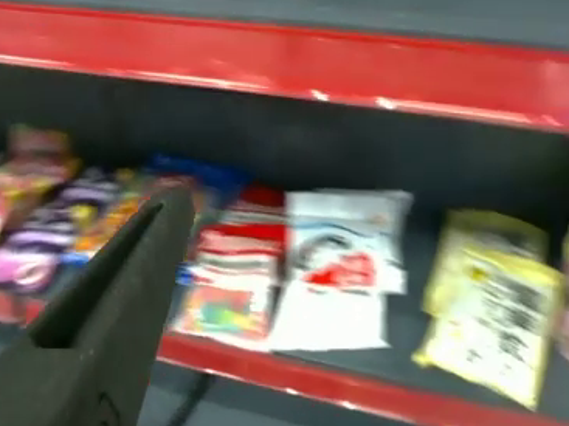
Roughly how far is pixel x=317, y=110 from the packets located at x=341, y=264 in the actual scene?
That's roughly 222 mm.
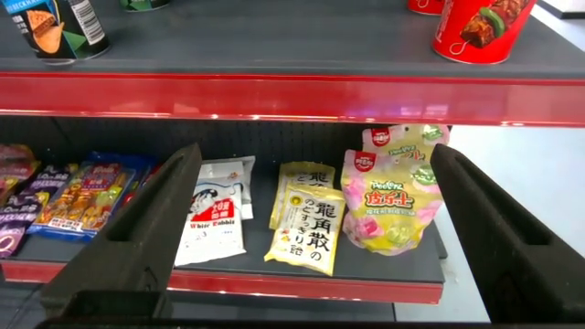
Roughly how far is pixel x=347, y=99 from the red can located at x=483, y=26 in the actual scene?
That's roughly 121 mm.
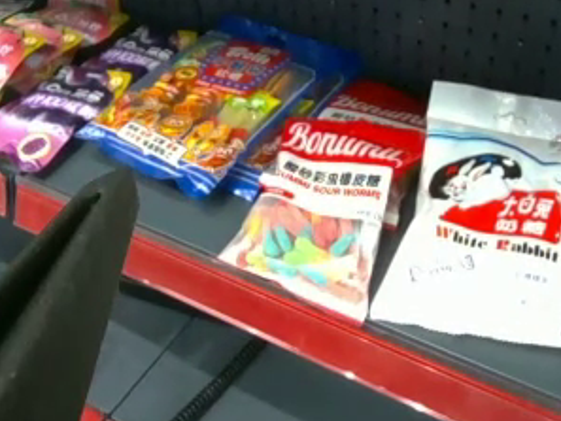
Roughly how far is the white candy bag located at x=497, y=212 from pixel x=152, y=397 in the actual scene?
That's roughly 597 mm.
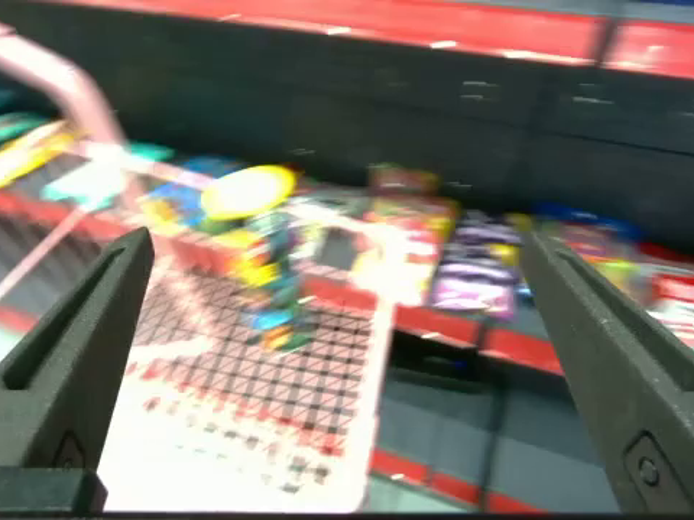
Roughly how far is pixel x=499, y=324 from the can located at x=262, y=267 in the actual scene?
That's roughly 402 mm.
